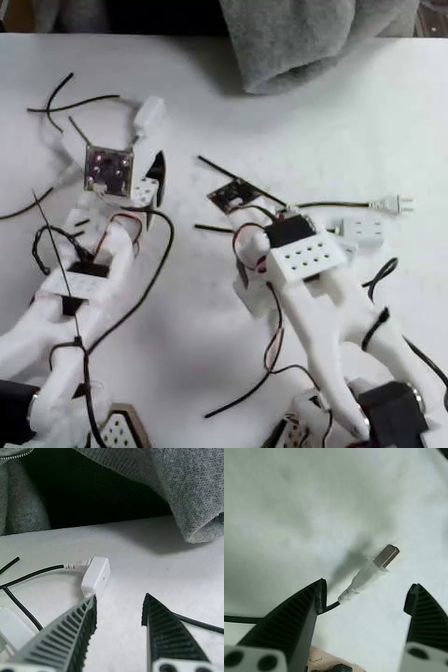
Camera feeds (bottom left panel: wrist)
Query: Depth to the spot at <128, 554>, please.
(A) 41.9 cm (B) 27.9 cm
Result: B
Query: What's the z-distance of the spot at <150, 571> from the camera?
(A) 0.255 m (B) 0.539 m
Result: A
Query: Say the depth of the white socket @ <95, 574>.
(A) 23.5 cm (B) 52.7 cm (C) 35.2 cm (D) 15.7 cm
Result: A
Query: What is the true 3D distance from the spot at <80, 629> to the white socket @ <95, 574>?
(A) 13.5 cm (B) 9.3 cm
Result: A
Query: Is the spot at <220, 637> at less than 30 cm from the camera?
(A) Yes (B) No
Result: A
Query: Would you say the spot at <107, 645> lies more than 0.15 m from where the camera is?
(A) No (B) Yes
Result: B
